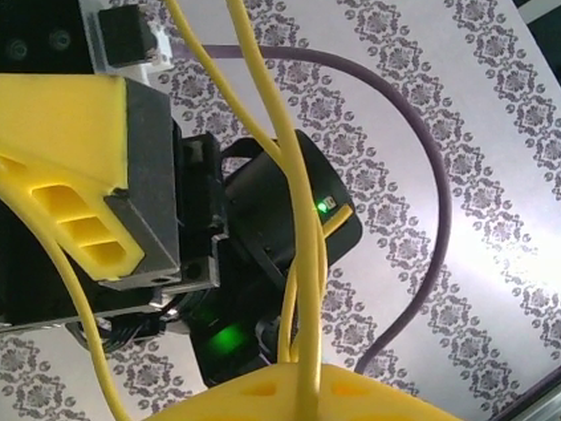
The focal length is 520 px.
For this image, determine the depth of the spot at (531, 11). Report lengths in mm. 2189 mm
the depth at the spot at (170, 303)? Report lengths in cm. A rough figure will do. 24 cm
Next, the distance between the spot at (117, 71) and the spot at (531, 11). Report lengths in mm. 2423 mm
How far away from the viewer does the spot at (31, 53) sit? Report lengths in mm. 206 mm
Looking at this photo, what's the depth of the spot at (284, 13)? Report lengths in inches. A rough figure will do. 28 in
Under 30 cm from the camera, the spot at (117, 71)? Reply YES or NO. YES
